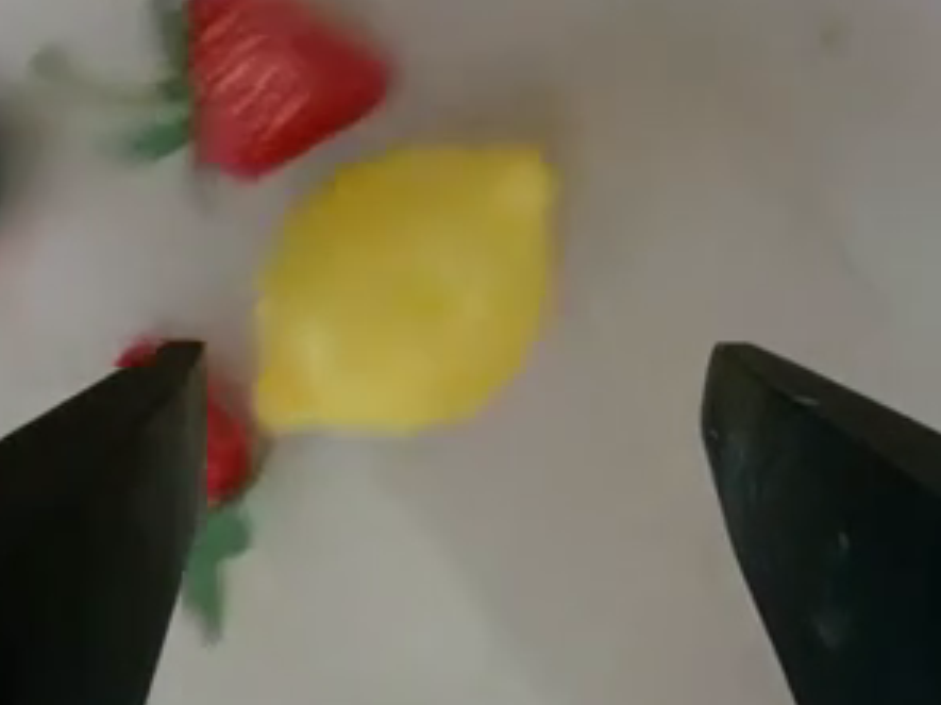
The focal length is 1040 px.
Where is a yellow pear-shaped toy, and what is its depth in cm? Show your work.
Pixel: (406, 275)
Edges: (259, 288), (547, 288)
Apparent size = 547 - 259 = 288 px
Actual size: about 4.4 cm
Distance = focal length * actual size / apparent size = 1040 * 4.4 / 288 = 15.9 cm
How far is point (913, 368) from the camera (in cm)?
16.9
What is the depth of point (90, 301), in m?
0.205
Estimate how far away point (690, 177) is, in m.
0.169
